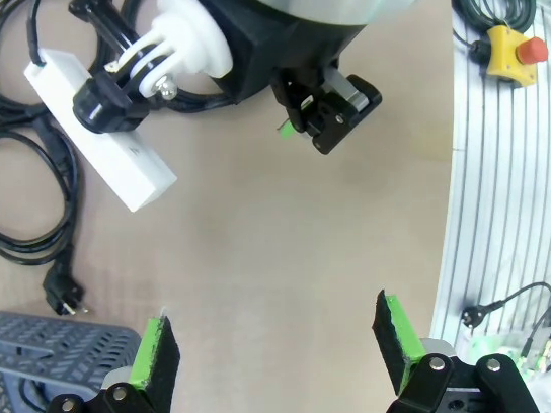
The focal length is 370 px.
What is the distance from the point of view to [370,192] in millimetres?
335

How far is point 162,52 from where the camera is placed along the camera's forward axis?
11.5 cm

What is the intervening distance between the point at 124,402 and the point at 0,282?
1.173 ft

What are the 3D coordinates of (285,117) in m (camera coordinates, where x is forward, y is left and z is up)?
(0.324, -0.008, 0.080)

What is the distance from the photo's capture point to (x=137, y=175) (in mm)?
121

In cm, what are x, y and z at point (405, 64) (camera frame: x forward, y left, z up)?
(32.4, -12.5, 13.9)

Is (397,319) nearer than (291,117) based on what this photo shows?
Yes

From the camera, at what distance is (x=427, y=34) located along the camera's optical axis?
12.66 inches

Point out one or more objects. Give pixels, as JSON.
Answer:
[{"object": "plugged cable", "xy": [61, 295]}]

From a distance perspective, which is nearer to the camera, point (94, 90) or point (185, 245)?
point (94, 90)

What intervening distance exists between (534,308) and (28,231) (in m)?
0.75

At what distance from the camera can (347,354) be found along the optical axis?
0.35m

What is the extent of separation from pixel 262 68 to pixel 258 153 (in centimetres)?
18.9

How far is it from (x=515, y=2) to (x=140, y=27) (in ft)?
1.85

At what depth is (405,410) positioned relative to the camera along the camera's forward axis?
73 mm

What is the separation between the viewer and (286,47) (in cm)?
13.2

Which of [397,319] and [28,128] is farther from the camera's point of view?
[28,128]

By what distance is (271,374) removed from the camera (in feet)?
1.15
